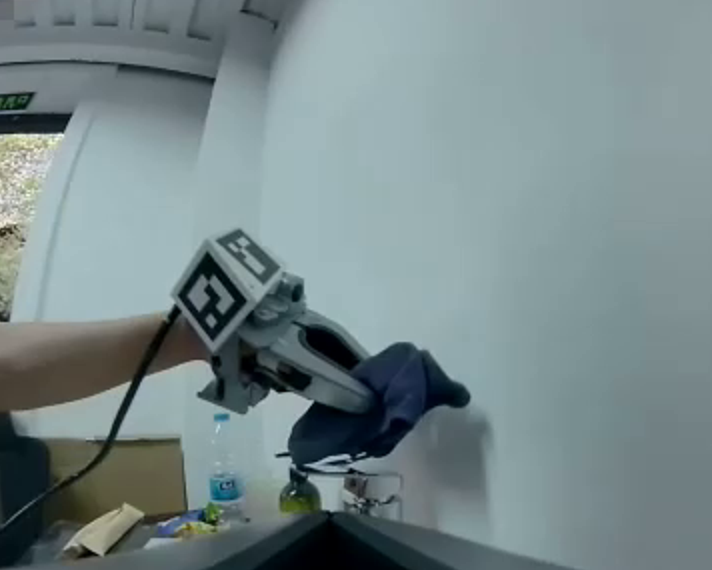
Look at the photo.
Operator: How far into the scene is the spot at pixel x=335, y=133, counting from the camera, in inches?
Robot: 22.2 inches
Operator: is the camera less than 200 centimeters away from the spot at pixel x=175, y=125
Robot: yes
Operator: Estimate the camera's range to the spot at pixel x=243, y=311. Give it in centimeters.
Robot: 20.8 centimeters
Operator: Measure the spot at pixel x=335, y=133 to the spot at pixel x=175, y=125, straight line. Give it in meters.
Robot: 1.125 meters
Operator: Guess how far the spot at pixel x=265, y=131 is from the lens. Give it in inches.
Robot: 40.9 inches
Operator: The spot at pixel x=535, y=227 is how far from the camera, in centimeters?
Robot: 22.7 centimeters
